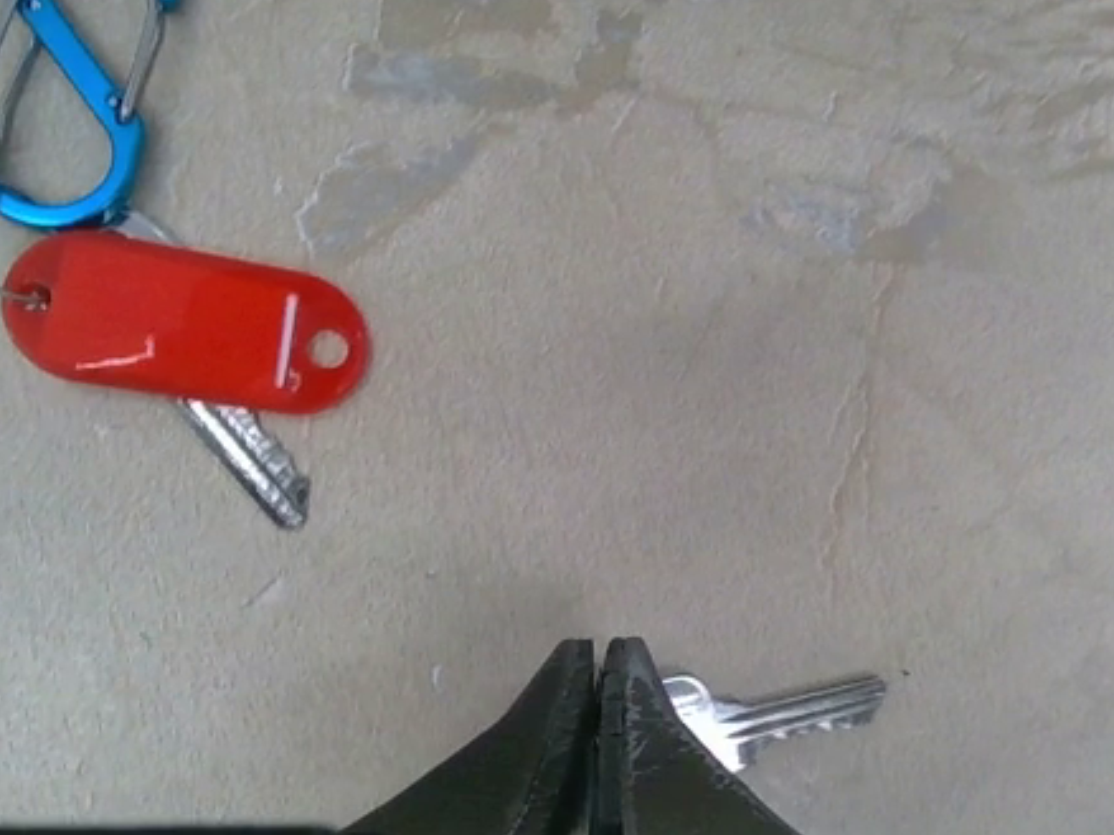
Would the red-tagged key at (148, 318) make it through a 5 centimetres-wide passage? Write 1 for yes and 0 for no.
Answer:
1
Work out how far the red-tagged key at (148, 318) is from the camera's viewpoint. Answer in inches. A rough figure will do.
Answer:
About 6 inches.
